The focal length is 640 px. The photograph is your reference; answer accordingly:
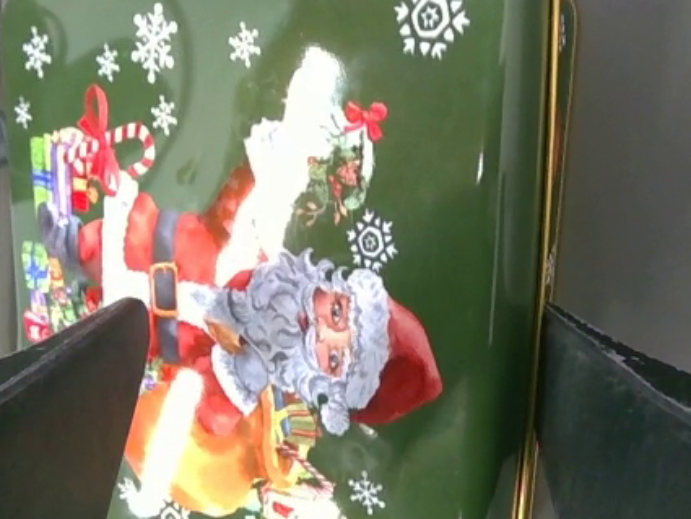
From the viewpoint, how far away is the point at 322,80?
5.15 inches

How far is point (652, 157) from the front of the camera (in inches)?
5.94

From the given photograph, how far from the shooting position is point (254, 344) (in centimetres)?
15.3

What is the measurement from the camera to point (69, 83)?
179 mm

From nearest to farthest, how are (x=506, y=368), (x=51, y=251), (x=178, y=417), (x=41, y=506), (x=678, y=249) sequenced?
(x=41, y=506)
(x=506, y=368)
(x=678, y=249)
(x=178, y=417)
(x=51, y=251)

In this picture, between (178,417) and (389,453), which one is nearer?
(389,453)

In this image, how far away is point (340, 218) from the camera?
0.134 metres

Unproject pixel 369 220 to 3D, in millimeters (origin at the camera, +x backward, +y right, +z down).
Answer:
(-130, 5, -8)

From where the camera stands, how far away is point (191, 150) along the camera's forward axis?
0.156 m

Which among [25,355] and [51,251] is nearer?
[25,355]

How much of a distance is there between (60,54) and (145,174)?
0.048 metres

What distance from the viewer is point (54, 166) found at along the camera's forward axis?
18.9cm

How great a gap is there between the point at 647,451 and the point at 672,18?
0.104 m

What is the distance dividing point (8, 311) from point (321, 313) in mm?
287

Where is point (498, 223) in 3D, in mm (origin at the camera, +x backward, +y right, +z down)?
(-117, 28, -7)

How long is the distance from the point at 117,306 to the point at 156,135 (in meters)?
0.049

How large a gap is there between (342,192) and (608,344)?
2.30 inches

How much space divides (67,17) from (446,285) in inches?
5.21

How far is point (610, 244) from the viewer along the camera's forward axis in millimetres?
161

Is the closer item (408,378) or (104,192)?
(408,378)

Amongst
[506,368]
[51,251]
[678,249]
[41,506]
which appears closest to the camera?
[41,506]

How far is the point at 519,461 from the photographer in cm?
13.2

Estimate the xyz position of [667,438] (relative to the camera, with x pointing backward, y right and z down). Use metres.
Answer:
(-0.083, 0.041, 0.023)
